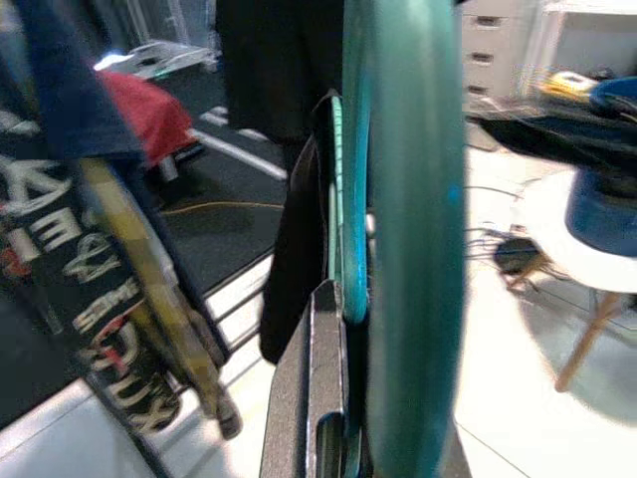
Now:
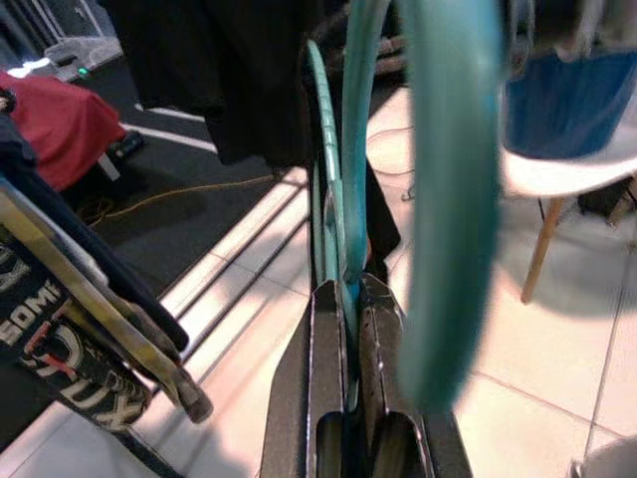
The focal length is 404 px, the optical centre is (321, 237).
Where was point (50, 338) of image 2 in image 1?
[115, 331]
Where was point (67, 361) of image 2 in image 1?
[123, 357]
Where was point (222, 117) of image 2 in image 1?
[299, 148]
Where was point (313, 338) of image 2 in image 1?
on the gripper
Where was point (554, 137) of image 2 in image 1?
[622, 232]
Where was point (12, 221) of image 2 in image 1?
[118, 219]
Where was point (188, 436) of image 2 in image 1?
[194, 449]
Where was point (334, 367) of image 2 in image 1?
on the gripper
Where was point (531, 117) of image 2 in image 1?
[602, 207]
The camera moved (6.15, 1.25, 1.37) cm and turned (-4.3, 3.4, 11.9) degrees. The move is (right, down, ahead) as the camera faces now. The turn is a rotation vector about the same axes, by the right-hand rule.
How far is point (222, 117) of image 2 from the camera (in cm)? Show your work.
Same point in image 1: (299, 148)
Lens distortion: small
Without the rotation = (299, 148) rotated by (4.3, -3.4, -11.9) degrees = (253, 124)
Shift in x = 253 - 222 = 31 px
Pixels from centre = 253 - 321 = -68 px
Depth = (focal length · move right - pixels from centre · move ahead) / shift = (404 · 6.15 - (-68) · 1.37) / 31 = (2484.6 - (-93.16)) / 31 = 2577.76 / 31 = 83.2 cm
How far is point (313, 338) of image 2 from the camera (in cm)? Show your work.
Same point in image 1: it moves with the camera, so can't triangulate
Depth ≈ 7.9 cm
